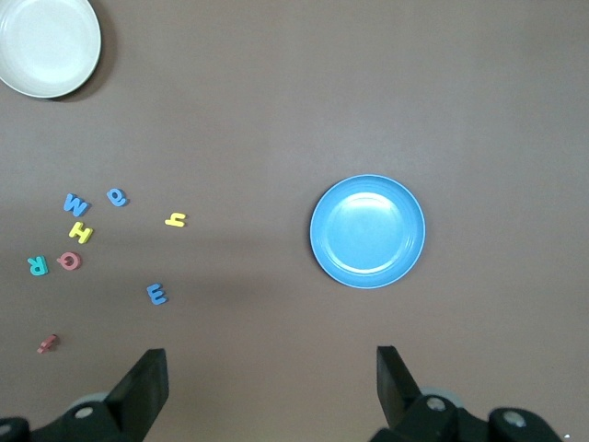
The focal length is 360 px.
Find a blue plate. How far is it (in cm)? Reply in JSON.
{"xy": [366, 221], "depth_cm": 62.5}
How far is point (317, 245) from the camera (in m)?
0.617
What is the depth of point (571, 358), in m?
0.646
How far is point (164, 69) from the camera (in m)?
0.611
